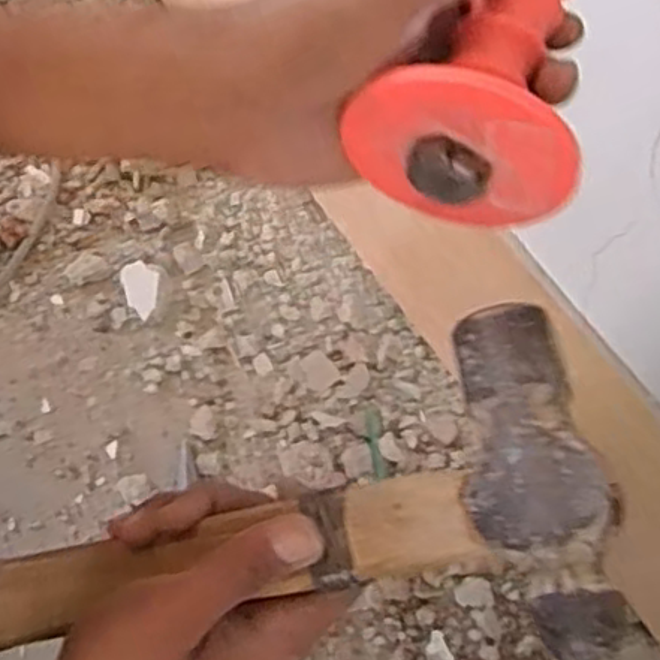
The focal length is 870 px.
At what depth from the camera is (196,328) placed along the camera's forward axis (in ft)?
2.249

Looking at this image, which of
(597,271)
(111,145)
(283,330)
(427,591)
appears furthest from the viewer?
(283,330)

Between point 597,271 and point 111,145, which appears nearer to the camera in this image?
point 111,145

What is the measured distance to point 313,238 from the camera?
738 millimetres

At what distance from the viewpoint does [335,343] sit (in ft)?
2.284

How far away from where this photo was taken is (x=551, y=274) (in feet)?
1.810

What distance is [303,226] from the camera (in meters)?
0.741

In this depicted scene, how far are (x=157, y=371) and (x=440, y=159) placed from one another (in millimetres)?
424

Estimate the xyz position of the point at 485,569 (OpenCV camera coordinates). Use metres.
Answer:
(0.108, 0.170, 0.634)

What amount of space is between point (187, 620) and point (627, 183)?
1.049 feet

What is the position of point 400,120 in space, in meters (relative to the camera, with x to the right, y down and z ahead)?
(0.022, -0.067, 0.282)

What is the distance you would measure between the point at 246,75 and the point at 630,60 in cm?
23.1

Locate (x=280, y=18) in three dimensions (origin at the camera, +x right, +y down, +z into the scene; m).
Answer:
(-0.016, -0.095, 0.265)

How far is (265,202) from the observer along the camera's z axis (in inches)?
29.29

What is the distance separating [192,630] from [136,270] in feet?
1.401

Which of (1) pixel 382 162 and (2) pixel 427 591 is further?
(2) pixel 427 591

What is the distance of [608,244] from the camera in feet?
1.654

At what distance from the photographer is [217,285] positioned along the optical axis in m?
0.706

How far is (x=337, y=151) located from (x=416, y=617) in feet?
1.339

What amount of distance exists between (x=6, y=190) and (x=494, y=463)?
0.560 m

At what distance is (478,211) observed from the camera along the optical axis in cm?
31.7

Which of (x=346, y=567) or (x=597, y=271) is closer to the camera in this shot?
(x=346, y=567)

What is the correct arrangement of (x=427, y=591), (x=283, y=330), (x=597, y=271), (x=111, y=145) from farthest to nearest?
(x=283, y=330) > (x=427, y=591) > (x=597, y=271) > (x=111, y=145)
